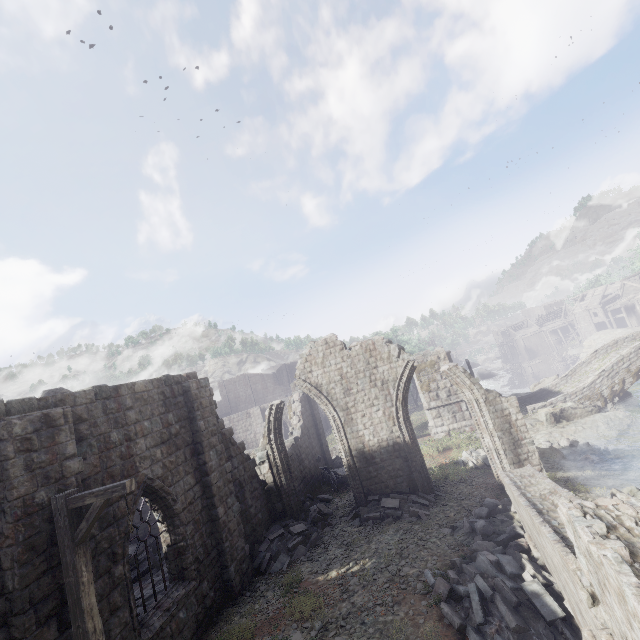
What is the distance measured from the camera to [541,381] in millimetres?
34406

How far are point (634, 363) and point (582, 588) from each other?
25.4 meters

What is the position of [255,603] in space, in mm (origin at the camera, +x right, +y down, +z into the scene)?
(-1905, 8375, 9453)

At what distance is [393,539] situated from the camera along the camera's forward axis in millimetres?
10727

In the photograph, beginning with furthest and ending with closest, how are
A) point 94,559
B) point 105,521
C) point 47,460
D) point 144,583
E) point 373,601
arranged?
point 144,583, point 373,601, point 105,521, point 94,559, point 47,460

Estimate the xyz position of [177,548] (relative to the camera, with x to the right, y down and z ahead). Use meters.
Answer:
(-4.09, 6.57, 9.20)

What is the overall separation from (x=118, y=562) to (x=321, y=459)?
1713cm

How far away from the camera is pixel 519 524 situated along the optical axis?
30.8ft

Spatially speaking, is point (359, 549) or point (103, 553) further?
point (359, 549)

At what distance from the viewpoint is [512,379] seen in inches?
2265

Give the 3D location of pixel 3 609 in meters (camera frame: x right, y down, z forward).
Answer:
(-5.30, 4.85, 5.36)

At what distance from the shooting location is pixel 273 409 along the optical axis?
15.1 meters

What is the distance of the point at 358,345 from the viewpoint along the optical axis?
14508 millimetres

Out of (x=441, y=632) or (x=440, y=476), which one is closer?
(x=441, y=632)

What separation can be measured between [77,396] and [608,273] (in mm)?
99931

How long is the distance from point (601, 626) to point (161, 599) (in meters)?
9.46

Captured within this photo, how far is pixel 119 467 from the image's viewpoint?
8.15 meters

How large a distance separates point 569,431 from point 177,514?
21580mm

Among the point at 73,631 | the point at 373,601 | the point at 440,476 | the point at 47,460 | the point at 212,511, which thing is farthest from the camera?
the point at 440,476

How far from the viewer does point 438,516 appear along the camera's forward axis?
11664mm

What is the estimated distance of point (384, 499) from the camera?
512 inches

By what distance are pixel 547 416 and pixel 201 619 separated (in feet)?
72.0

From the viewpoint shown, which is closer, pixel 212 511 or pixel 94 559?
pixel 94 559
